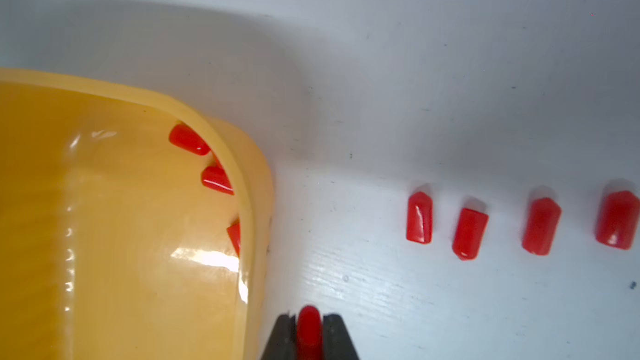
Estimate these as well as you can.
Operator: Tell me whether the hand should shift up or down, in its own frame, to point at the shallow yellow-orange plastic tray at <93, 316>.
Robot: down
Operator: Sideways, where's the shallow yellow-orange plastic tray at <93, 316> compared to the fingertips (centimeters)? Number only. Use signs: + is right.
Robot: -14.3
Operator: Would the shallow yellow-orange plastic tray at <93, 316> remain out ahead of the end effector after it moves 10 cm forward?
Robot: no
